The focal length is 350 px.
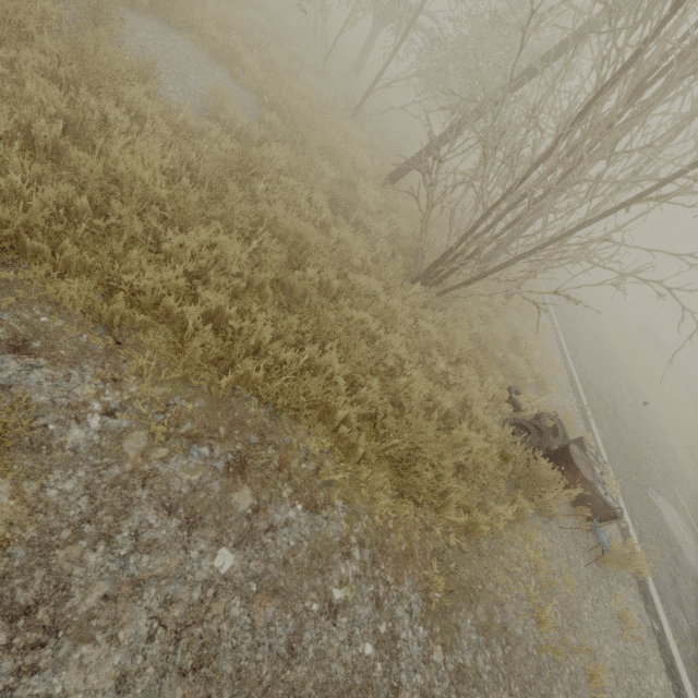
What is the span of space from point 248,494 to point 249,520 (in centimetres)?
21

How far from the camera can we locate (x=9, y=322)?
2600 millimetres

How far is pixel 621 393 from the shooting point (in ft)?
40.5

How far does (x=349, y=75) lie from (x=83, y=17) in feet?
36.4

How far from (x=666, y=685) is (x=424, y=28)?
18.0 meters

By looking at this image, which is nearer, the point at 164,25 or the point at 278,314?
the point at 278,314

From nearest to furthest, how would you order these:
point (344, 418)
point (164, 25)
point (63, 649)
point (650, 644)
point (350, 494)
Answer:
point (63, 649) < point (350, 494) < point (344, 418) < point (650, 644) < point (164, 25)

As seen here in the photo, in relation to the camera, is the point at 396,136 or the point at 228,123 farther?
the point at 396,136

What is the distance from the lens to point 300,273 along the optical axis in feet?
15.9

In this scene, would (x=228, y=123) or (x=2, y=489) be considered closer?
(x=2, y=489)

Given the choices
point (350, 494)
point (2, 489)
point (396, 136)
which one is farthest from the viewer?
point (396, 136)

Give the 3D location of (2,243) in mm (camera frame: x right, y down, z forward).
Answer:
(-2626, -798, 2646)

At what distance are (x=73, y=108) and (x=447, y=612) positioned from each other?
689 cm

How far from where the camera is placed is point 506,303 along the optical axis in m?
9.82

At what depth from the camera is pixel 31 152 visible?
3338 millimetres

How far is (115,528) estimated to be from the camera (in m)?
2.32

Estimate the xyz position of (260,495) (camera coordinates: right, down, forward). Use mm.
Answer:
(-772, 1274, 3031)

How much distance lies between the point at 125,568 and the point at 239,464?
1.03 meters

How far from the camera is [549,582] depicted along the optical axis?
14.5 feet

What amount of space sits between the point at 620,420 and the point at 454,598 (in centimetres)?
952

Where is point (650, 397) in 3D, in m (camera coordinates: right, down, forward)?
(14.24, 2.29, 16.48)

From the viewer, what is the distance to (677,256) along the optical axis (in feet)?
17.9

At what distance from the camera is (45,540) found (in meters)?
2.09
